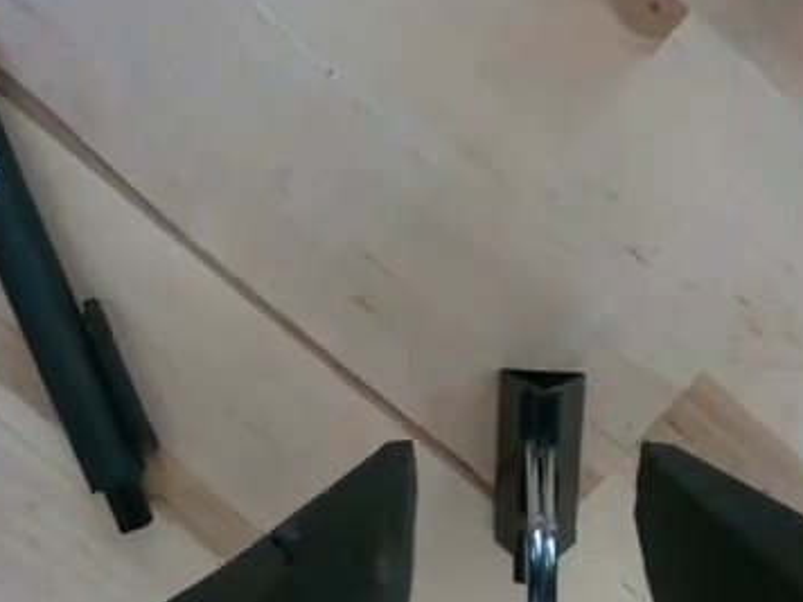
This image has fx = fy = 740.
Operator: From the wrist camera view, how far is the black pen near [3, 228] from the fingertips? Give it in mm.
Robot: About 100 millimetres
